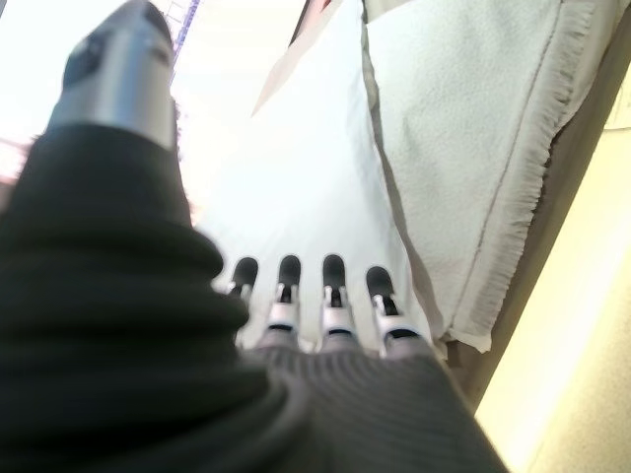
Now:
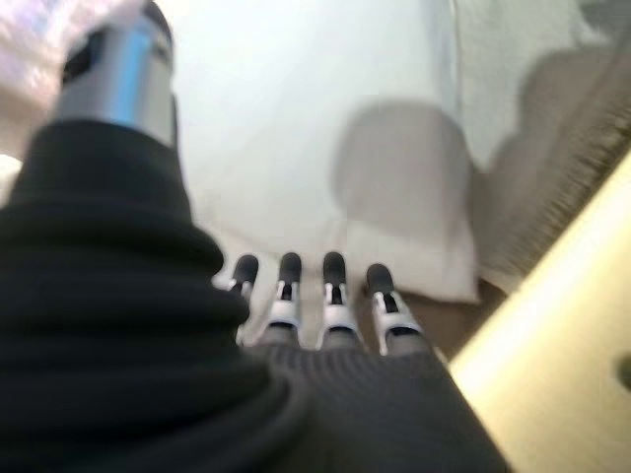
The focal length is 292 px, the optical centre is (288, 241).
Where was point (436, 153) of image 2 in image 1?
[385, 254]
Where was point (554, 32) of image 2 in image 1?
[459, 155]
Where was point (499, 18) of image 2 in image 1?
[417, 154]
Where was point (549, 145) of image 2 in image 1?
[475, 232]
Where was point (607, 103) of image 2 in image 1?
[513, 196]
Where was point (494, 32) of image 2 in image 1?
[415, 164]
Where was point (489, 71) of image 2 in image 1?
[417, 190]
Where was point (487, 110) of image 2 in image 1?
[422, 216]
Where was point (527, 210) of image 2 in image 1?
[474, 281]
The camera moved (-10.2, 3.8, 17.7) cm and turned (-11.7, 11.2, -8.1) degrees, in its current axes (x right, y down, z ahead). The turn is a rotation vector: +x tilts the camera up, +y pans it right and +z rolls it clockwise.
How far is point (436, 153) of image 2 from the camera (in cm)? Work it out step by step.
In image 1: (385, 254)
Lens distortion: small
Without the rotation = (385, 254) rotated by (11.7, -11.2, 8.1) degrees = (327, 204)
Shift in x = 327 - 436 = -109 px
Pixels from centre = 327 - 288 = 39 px
Depth = (focal length · move right - pixels from centre · move ahead) / shift = (292 · (-10.2) - 39 · 17.7) / (-109) = (-2978.4 - 690.3) / (-109) = -3668.7 / (-109) = 33.7 cm
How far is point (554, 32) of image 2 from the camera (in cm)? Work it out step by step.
In image 1: (459, 155)
Lens distortion: too large to triangulate
Depth by eye ≈ 34.1 cm
